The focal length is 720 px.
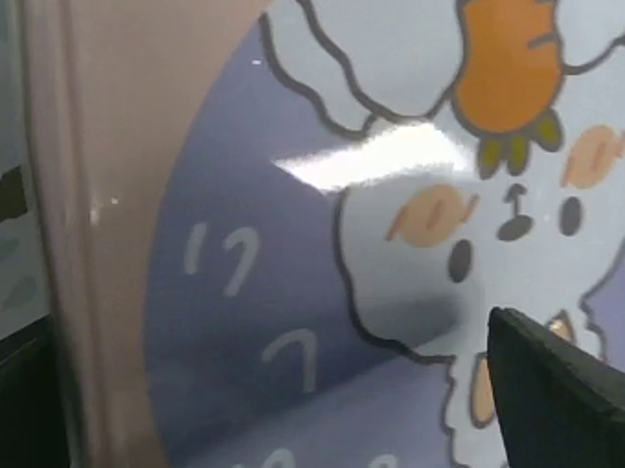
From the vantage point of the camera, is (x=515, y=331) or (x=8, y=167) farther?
(x=8, y=167)

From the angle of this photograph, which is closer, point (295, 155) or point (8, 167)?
point (295, 155)

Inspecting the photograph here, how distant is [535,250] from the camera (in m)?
0.16

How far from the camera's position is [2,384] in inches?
4.18

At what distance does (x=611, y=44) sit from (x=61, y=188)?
11.7cm

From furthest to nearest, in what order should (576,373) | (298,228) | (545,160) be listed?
(545,160)
(298,228)
(576,373)

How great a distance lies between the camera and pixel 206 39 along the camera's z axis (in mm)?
107

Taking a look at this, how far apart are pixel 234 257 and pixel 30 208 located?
0.06 meters

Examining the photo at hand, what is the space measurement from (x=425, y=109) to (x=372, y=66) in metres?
0.01

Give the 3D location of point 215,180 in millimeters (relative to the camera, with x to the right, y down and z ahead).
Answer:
(-15, -9, 115)

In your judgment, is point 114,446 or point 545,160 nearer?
point 114,446

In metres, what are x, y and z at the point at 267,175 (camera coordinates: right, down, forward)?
(-0.007, -0.010, 0.118)

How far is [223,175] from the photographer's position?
11.5 cm

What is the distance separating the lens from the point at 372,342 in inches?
5.52

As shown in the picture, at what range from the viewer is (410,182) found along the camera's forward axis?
0.13 m

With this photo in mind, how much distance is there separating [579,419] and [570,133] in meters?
0.07

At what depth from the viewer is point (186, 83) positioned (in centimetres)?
10.8

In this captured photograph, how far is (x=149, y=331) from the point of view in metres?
0.12

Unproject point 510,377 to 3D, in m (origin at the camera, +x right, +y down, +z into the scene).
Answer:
(0.036, 0.026, 0.132)

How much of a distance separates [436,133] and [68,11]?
68 millimetres

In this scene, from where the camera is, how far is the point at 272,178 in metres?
0.12

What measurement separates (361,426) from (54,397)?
5.9cm

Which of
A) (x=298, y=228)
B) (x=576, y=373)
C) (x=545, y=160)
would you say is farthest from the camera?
(x=545, y=160)
